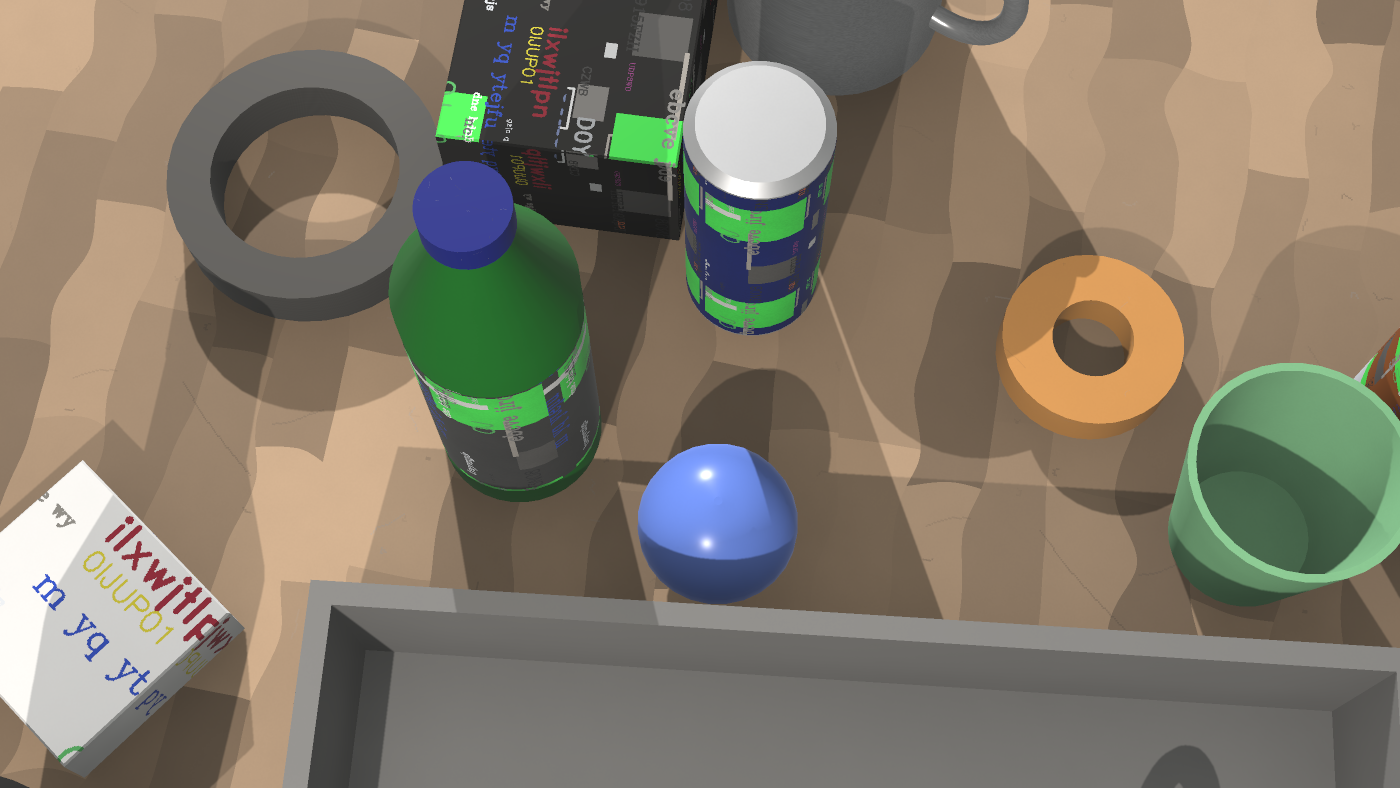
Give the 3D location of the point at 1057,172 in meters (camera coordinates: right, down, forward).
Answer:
(0.148, -0.092, 0.805)

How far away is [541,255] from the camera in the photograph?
0.613m

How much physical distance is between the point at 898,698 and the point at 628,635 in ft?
0.372

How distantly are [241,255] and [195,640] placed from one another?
155 millimetres

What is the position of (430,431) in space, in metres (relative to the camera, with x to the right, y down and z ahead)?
(-0.106, 0.015, 0.767)

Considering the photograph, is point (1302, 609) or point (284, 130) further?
point (284, 130)

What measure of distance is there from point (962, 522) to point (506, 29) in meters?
0.260

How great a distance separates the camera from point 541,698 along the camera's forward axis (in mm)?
728

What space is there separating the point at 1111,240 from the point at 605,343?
0.211 meters

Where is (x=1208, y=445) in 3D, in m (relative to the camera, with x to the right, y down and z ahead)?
(0.188, 0.019, 0.719)

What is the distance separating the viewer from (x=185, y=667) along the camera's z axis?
720 millimetres

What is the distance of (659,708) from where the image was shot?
72.6cm

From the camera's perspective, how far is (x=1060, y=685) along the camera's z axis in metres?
0.714

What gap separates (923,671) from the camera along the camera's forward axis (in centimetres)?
70.6

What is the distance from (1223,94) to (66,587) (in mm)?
506

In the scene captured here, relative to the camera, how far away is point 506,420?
2.185ft

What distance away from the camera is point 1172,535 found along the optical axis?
738 millimetres

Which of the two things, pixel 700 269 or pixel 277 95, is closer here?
pixel 700 269

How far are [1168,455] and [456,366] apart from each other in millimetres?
299

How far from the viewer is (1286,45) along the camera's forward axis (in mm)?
825
